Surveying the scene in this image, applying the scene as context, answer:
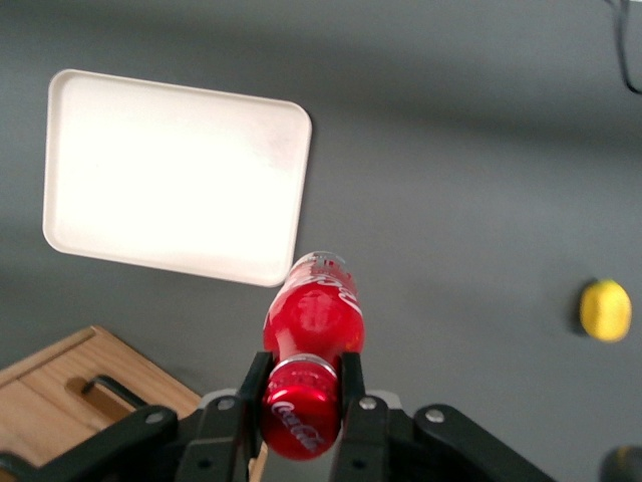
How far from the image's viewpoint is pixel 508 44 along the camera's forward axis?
52.9 centimetres

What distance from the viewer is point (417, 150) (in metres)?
0.55

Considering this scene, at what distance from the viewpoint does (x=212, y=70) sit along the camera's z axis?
545 millimetres

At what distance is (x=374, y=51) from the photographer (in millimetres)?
536

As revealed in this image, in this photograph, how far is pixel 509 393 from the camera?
600mm

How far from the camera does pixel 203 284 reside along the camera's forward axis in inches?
23.26

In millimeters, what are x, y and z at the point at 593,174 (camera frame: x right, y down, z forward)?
(385, -97, 550)

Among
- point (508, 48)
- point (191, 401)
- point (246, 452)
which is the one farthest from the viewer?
point (191, 401)

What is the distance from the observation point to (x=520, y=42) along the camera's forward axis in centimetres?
52.8

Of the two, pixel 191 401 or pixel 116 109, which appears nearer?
pixel 116 109

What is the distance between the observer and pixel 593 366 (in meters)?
0.59

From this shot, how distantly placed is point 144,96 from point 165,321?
1.107 ft

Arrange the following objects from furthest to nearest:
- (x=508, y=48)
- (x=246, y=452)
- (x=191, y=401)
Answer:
(x=191, y=401), (x=508, y=48), (x=246, y=452)

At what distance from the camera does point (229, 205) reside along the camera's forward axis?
572 mm

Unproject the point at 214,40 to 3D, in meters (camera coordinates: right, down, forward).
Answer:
(-0.157, -0.282, 0.539)

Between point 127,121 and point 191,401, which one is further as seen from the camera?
point 191,401

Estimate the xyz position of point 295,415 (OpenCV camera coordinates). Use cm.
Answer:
(-1.0, 5.5, 12.1)

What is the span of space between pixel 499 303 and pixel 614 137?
0.29m

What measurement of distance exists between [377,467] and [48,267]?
680 mm

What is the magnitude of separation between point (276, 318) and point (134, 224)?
0.48 m

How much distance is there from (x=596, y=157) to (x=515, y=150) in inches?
4.59

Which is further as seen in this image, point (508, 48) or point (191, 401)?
point (191, 401)

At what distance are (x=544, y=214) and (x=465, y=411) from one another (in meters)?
0.33
